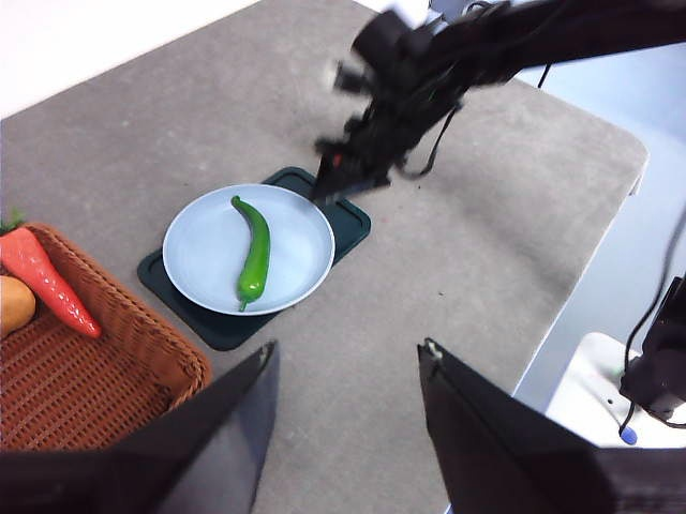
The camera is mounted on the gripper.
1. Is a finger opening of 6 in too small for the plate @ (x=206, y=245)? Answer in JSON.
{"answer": true}
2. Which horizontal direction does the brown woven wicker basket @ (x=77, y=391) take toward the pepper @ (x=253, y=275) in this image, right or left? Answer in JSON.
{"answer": "right"}
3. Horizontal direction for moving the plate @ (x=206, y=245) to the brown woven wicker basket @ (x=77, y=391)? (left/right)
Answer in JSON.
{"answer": "left"}
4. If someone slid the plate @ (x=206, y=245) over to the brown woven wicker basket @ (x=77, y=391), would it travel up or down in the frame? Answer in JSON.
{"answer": "down"}
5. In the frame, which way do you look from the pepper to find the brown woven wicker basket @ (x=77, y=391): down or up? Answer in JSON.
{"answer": "down"}
